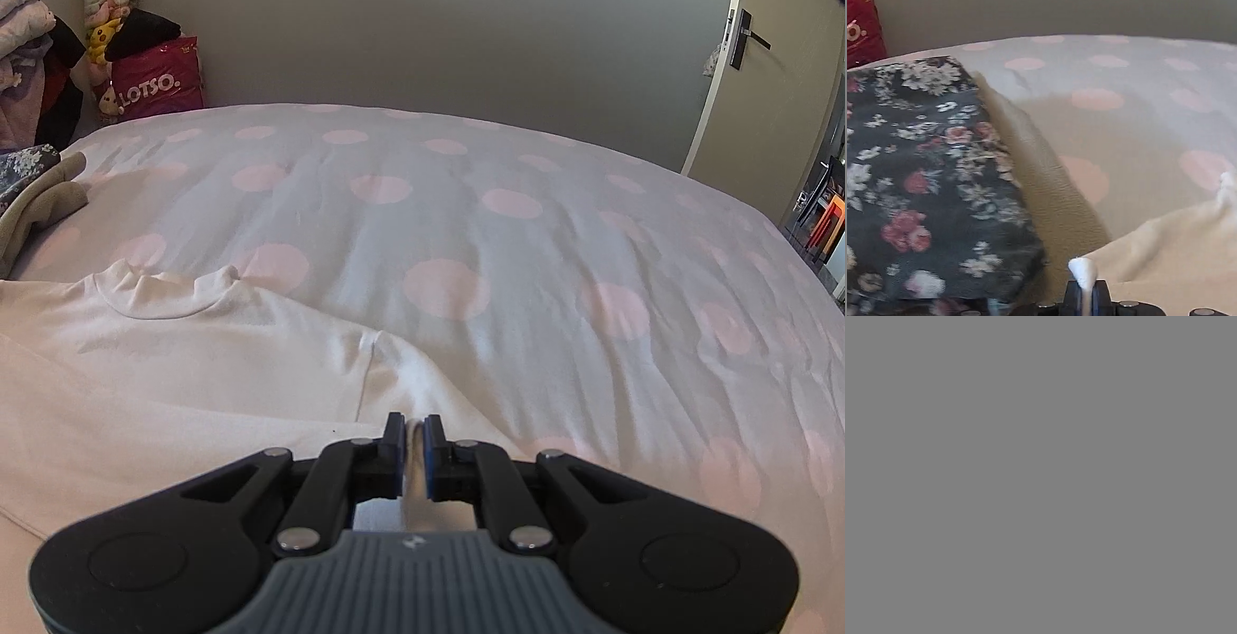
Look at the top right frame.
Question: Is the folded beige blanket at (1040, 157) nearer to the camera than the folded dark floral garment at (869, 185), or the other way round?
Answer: the folded dark floral garment

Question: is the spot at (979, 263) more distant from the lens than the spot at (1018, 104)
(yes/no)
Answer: no

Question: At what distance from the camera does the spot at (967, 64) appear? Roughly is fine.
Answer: around 61 cm

